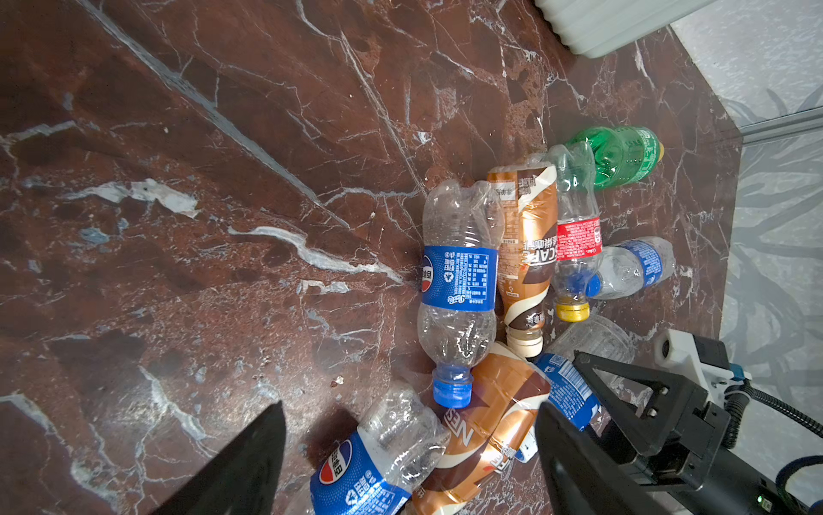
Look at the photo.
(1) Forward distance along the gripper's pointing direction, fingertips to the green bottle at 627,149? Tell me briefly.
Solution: Roughly 24.2cm ahead of the tips.
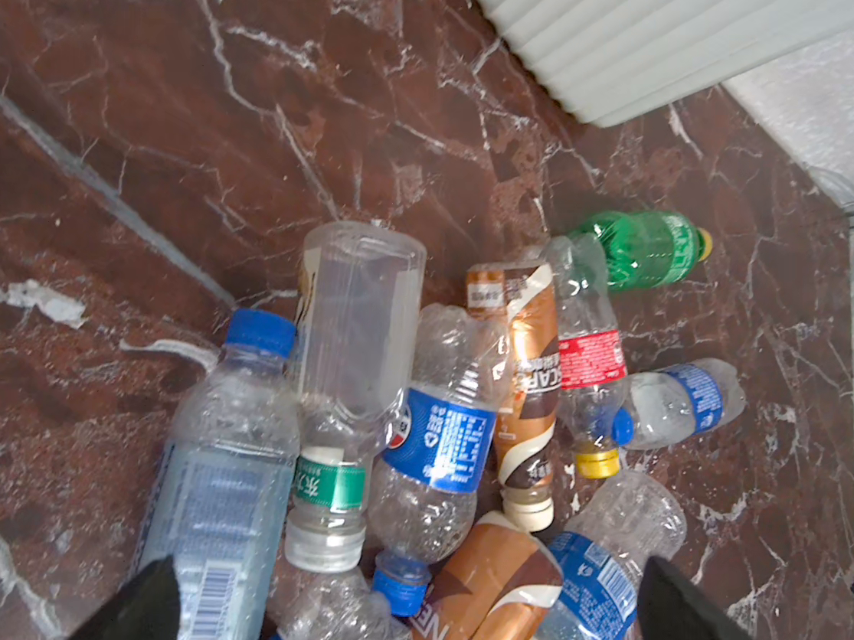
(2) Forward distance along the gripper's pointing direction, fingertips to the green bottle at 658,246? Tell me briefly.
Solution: Roughly 30.9cm ahead of the tips.
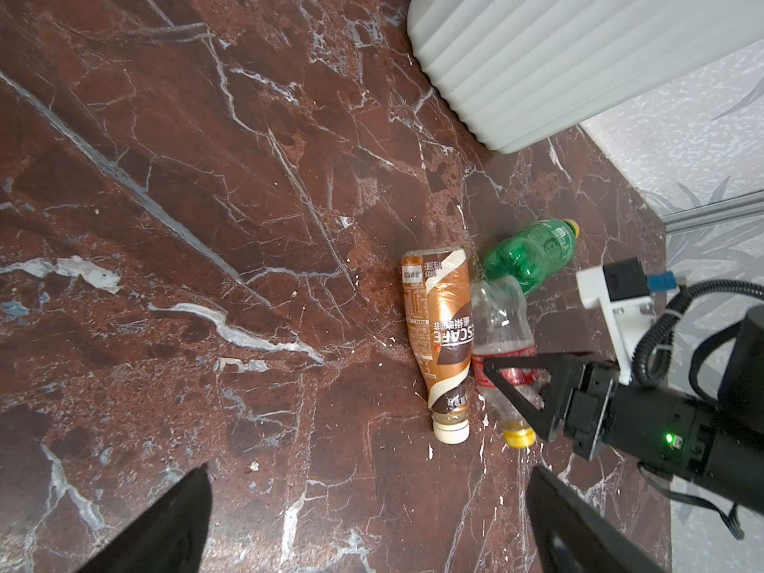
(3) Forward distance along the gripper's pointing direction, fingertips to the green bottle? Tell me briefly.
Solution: Roughly 27.4cm ahead of the tips.
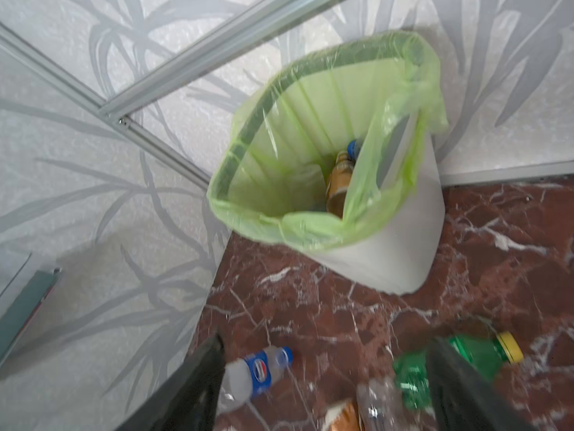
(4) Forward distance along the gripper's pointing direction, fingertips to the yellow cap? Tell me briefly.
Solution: Roughly 14.6cm ahead of the tips.
